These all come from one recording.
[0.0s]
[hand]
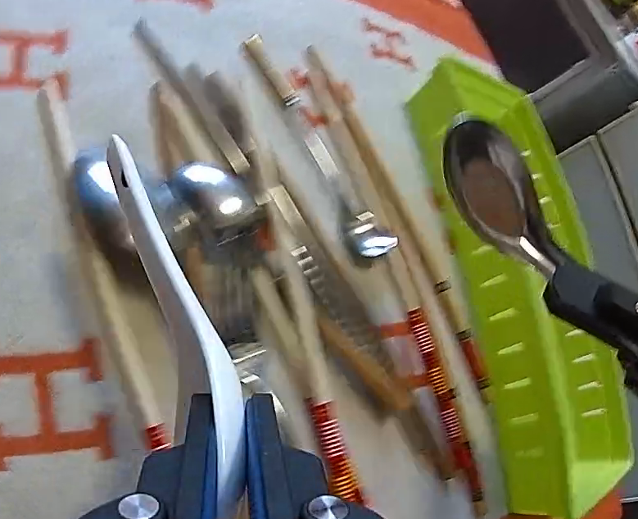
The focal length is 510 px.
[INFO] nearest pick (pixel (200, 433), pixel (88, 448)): Pixel (200, 433).
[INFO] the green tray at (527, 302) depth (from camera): 10 inches.
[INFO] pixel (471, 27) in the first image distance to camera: 20 inches.
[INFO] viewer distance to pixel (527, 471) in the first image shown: 10 inches.
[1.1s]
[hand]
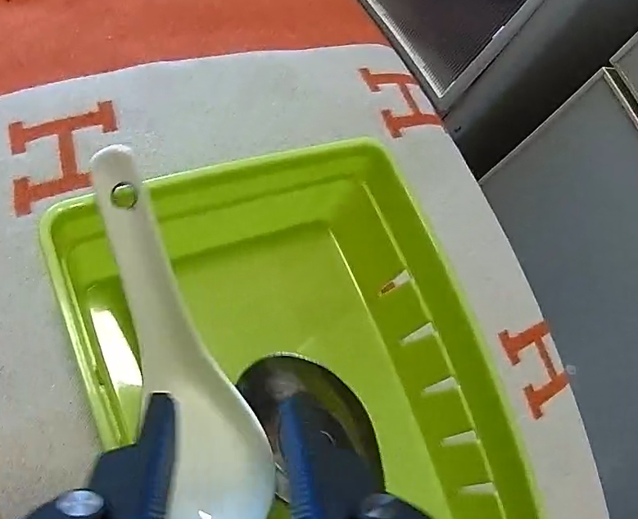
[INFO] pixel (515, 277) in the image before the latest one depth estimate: 11 inches.
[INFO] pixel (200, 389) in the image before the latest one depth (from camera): 5 inches.
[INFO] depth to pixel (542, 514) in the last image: 6 inches.
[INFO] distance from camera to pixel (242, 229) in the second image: 7 inches.
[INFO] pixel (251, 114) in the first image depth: 10 inches.
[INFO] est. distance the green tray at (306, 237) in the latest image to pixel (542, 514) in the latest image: 5 inches.
